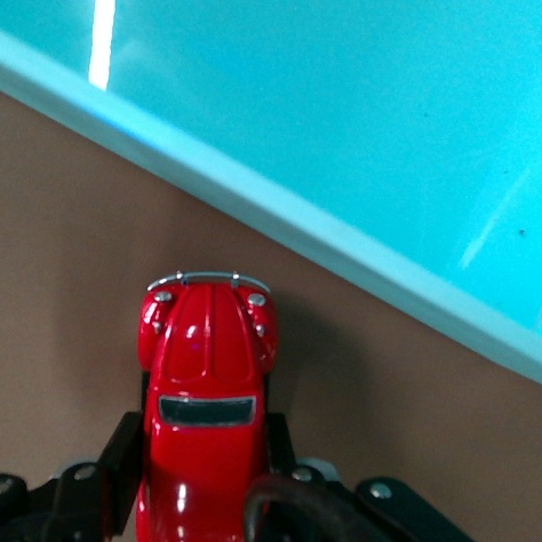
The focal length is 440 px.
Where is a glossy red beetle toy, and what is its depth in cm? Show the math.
Location: (207, 331)
Edges: (144, 410), (264, 411)
Size in pixels = √((264 - 144)² + (411 - 410)²) = 120 px
Actual size ≈ 3.6 cm
Distance from the camera = focal length · actual size / size in pixels = 440 · 3.6 / 120 = 13.2 cm
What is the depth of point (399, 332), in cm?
16.9
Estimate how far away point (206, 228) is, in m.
0.160
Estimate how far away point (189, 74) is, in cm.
16.0
